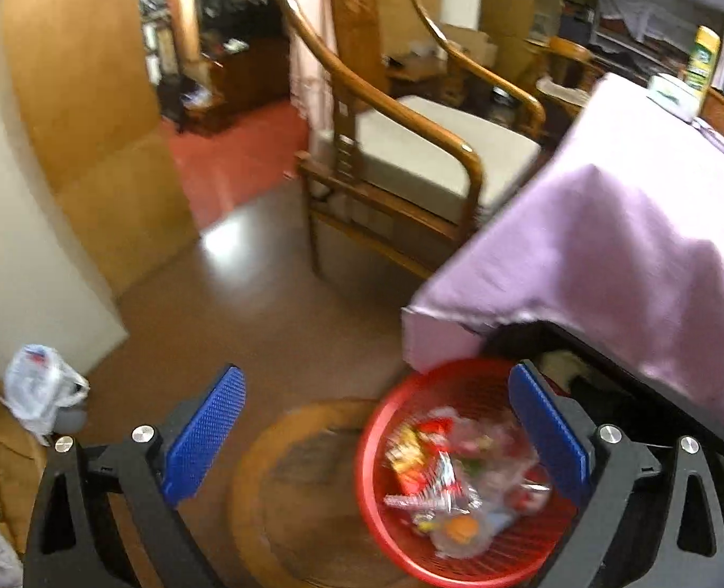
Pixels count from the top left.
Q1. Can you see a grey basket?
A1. nope

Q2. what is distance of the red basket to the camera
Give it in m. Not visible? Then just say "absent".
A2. around 0.170 meters

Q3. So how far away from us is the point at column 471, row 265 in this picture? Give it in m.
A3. around 0.159 meters

